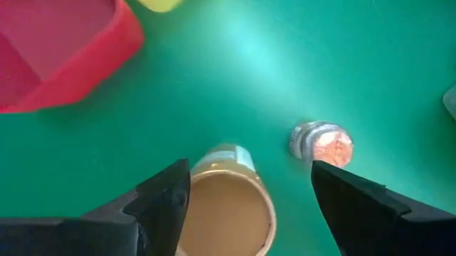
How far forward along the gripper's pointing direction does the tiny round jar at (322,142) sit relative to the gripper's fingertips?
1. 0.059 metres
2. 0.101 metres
1. 0.059 metres
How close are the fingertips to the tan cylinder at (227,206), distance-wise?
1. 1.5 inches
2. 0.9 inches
2. 0.9 inches
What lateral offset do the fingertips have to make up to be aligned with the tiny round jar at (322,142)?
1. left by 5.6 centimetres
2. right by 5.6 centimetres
2. right by 5.6 centimetres
